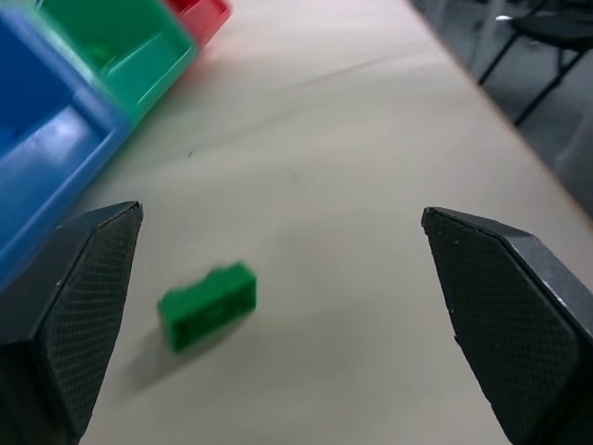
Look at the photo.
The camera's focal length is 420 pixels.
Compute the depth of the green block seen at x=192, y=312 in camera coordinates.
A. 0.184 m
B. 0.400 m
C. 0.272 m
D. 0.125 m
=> D
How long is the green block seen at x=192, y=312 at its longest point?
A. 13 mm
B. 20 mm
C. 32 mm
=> C
